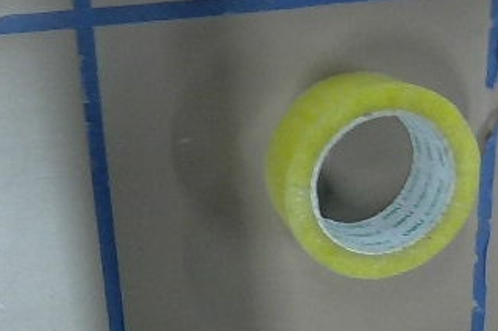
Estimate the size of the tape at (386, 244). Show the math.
True size ≈ 11.7 cm
Edge pixels: (316, 86), (433, 255)
Apparent size = √((433 - 316)² + (255 - 86)²) = 206 px
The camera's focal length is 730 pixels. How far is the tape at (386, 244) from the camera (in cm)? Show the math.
Depth = focal length · true size / apparent size = 730 · 11.7 / 206 = 41.5 cm
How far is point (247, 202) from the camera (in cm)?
43.8
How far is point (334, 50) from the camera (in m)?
0.417
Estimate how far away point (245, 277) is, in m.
0.452
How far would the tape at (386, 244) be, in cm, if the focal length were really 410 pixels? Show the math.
Depth = focal length · true size / apparent size = 410 · 11.7 / 206 = 23.3 cm
